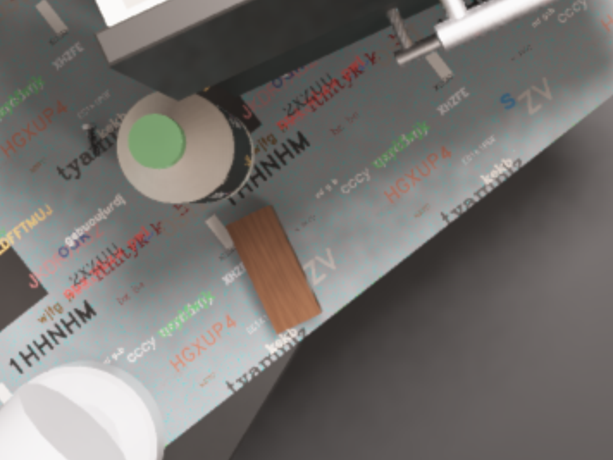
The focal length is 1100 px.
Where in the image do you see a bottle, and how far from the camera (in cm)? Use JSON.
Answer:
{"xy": [185, 150], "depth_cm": 62.4}

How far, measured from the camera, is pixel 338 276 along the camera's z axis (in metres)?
0.783

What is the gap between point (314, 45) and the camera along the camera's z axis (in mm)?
700

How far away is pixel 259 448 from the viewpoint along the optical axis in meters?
1.497

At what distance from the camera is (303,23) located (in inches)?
17.16

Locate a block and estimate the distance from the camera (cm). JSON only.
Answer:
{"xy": [274, 269], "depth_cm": 76.6}

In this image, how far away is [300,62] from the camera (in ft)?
2.441

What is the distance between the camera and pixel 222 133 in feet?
2.162

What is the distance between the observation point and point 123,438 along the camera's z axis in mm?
761
